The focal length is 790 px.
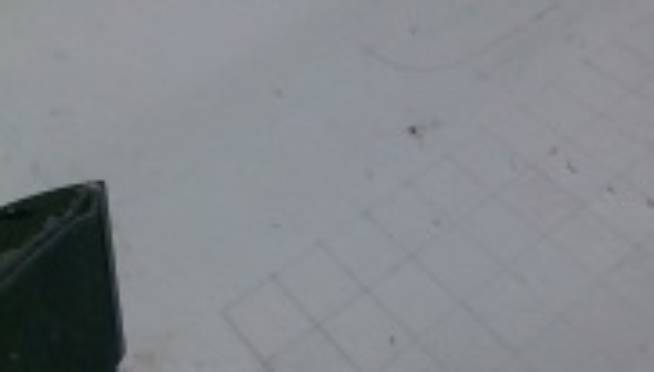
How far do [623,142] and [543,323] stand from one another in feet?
0.282

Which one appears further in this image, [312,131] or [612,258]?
[312,131]

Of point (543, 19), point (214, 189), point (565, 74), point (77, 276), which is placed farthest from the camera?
point (543, 19)

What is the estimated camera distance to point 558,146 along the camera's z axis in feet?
0.940

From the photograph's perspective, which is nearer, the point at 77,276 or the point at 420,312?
the point at 77,276

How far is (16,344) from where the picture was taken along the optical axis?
0.238ft

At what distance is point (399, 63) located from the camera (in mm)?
322

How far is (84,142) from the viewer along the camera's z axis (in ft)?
0.996

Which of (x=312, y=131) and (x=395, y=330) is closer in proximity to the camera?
(x=395, y=330)

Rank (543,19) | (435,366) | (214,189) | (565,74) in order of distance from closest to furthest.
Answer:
(435,366), (214,189), (565,74), (543,19)

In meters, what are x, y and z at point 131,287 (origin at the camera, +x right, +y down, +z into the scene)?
(-0.063, 0.033, 0.260)

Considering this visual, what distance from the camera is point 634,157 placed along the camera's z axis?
281mm

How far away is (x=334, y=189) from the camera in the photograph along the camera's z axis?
0.920 ft

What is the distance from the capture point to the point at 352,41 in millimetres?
332

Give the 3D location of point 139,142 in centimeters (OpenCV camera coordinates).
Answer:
(-7.0, -1.6, 30.2)

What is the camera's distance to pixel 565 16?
335mm

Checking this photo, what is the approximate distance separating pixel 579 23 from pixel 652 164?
0.273 ft

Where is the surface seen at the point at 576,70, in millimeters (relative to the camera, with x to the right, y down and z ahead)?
(102, -47, 313)

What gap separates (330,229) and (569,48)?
133 mm

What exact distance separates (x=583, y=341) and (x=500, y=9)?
164 millimetres

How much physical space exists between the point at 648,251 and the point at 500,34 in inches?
4.71

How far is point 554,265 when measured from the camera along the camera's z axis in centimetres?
25.3

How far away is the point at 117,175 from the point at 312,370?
0.108 metres
